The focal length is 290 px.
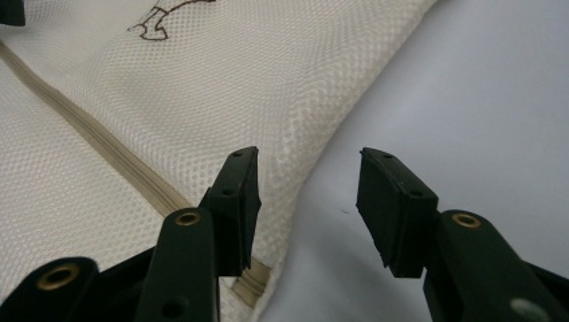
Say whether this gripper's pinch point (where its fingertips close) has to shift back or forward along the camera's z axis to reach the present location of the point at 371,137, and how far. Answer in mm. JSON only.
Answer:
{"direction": "forward", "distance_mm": 42}

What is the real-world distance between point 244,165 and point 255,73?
117 mm

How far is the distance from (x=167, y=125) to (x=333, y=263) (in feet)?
0.418

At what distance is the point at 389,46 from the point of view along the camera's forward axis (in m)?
0.148

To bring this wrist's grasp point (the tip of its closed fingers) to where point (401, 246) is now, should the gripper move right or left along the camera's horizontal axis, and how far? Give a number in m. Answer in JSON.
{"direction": "right", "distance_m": 0.022}

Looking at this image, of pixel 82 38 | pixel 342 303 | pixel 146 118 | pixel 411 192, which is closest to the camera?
pixel 411 192

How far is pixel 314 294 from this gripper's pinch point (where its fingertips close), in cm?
5.3

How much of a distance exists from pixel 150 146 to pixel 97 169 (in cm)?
4.2

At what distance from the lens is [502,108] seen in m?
0.147

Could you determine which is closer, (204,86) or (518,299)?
(518,299)

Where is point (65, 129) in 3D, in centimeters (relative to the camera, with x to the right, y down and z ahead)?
(-15.7, -2.2, 20.7)

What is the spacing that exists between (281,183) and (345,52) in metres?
0.074

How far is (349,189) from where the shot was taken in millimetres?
142

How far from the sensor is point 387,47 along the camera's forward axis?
0.481 feet

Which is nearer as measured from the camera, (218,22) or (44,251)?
(44,251)

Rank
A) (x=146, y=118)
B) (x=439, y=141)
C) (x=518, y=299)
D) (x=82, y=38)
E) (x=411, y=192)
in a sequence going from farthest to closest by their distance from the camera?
(x=82, y=38), (x=146, y=118), (x=439, y=141), (x=411, y=192), (x=518, y=299)

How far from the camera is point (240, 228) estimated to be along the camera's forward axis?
75mm

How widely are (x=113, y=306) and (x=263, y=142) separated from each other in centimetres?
10.6

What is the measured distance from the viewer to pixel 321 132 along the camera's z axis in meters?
0.128

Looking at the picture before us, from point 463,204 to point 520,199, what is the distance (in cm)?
2.3

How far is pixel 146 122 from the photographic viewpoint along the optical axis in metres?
0.186

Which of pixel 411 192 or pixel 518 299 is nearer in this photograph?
pixel 518 299

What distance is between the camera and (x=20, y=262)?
16.0 centimetres

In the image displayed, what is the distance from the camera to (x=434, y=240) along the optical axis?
2.83 inches

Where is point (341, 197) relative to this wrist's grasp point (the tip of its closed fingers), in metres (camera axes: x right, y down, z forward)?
(0.019, 0.011, 0.029)

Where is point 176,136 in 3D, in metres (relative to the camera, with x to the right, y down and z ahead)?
(-0.064, -0.015, 0.173)

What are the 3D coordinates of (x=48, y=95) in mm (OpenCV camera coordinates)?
(-184, -51, 227)
